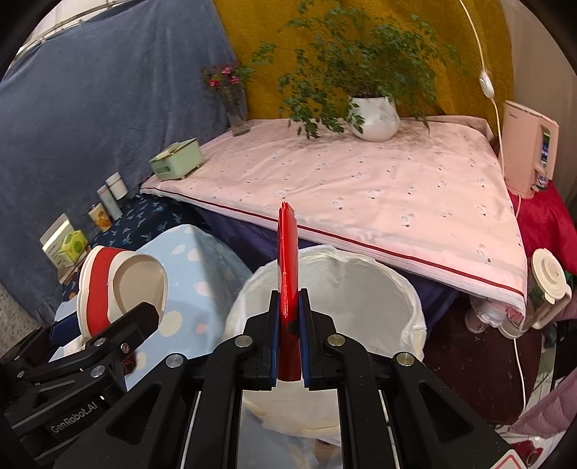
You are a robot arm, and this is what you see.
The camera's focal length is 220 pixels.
What's the spatial distance between the vase at column 236, row 108 and pixel column 238, row 108? Don't guess: give N/A if it isn't shown. Answer: around 1.1 centimetres
At which pixel can you see a potted plant, and how far away, in centimetres? Don't guess: give N/A if it isn't shown. Answer: column 375, row 115, 51.3 centimetres
How far does the green box at column 177, row 162 lie from the point of view of this shot? Don't guess: give N/A if it isn't shown. Answer: around 68.8 centimetres
Point to a white bag, then give the depth in centimetres. Don't guess: give N/A if it isn't shown. Answer: column 397, row 289, 26.2 centimetres
